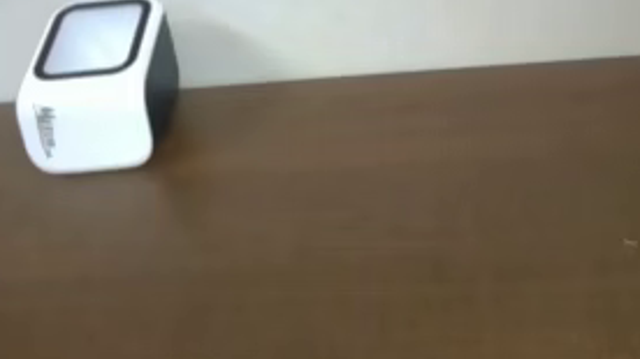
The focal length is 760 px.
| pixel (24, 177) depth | 56.6 cm |
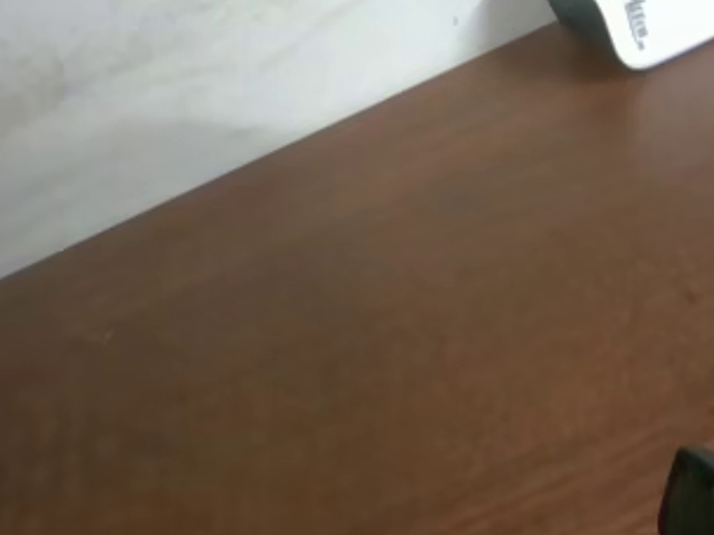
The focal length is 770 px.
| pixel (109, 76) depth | 57.7 cm |
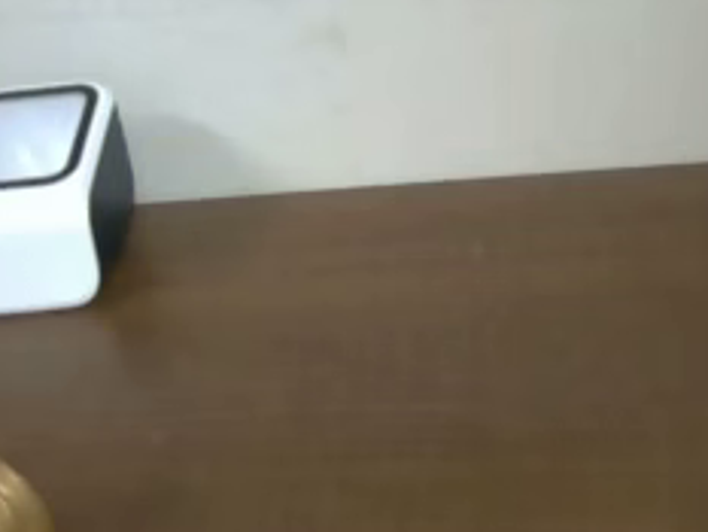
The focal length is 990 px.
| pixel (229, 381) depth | 46.3 cm |
